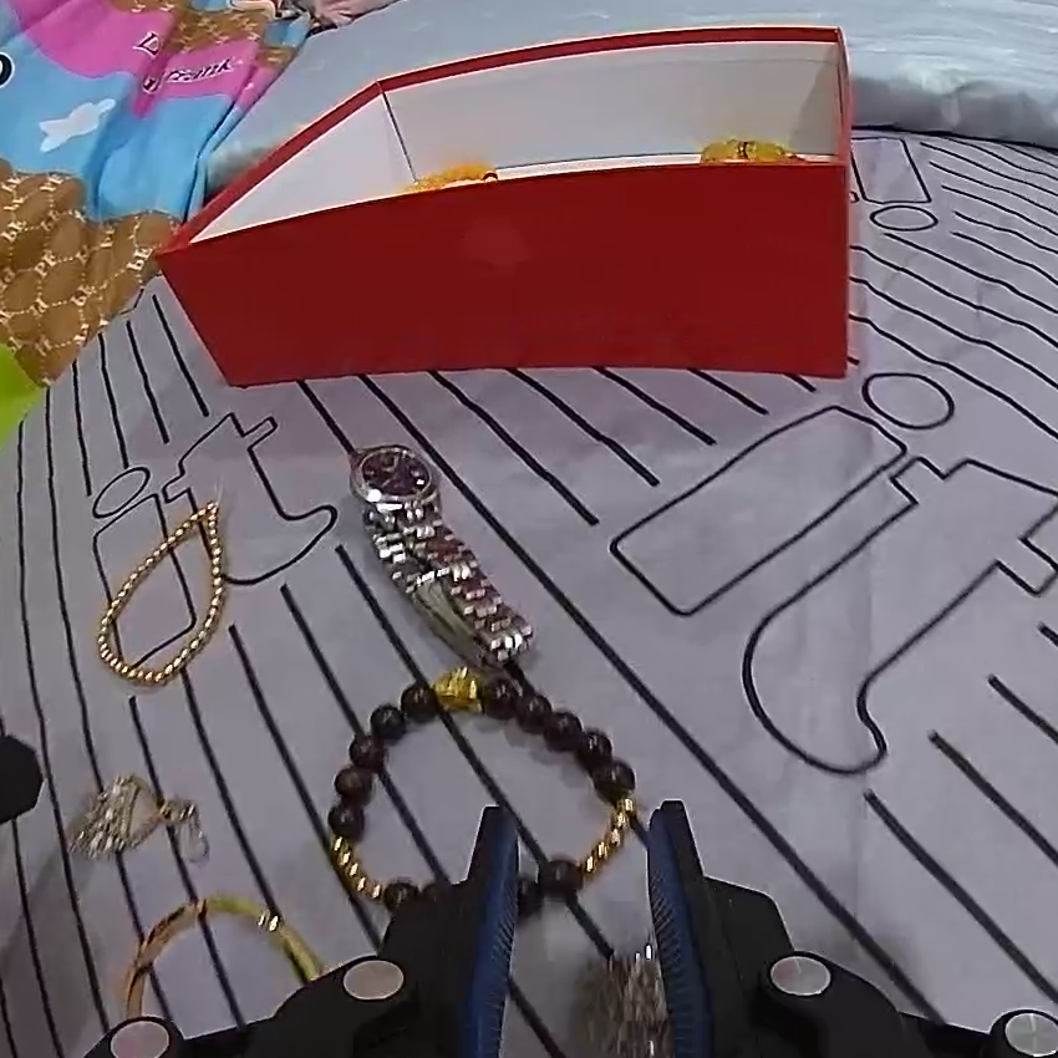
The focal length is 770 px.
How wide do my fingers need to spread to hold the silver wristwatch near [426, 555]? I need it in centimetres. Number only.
2.0
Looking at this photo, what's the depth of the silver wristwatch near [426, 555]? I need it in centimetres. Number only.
18.8
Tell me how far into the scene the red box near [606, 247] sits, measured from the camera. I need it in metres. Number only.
0.184
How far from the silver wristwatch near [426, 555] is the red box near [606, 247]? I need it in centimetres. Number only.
9.4
